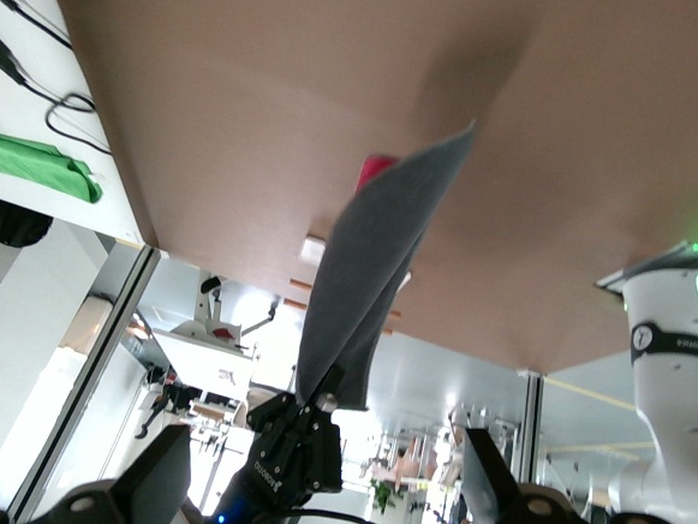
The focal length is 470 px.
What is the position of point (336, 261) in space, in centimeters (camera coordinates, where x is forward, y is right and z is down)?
(45.9, -1.1, -0.1)

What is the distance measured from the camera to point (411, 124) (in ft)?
2.05

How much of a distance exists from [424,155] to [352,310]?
0.17 meters

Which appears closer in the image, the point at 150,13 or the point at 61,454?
the point at 150,13

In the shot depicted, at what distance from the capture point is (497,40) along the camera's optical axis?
48.5cm

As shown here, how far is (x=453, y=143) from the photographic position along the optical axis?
436 mm

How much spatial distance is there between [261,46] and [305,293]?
78.7cm

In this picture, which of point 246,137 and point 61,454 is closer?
point 246,137

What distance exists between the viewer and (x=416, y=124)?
2.044 feet

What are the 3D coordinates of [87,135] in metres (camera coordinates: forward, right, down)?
(0.863, -0.480, -0.233)

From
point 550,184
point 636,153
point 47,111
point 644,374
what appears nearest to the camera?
point 636,153

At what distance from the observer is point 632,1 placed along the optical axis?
41.5cm

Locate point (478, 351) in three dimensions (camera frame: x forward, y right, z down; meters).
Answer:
(1.341, 0.379, 0.261)

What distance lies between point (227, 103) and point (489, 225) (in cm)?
45.7

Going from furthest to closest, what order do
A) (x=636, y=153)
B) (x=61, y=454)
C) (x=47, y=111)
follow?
(x=61, y=454) → (x=47, y=111) → (x=636, y=153)

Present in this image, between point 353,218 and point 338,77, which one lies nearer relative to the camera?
point 353,218

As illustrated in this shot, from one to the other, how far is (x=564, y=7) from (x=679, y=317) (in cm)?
52.7

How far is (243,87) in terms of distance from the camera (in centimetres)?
64.8

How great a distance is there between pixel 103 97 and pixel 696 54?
2.607 feet

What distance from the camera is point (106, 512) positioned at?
0.10m

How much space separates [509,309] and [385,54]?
2.282ft

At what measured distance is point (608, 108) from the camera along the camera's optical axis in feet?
1.71

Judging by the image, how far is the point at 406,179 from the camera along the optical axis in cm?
42.1
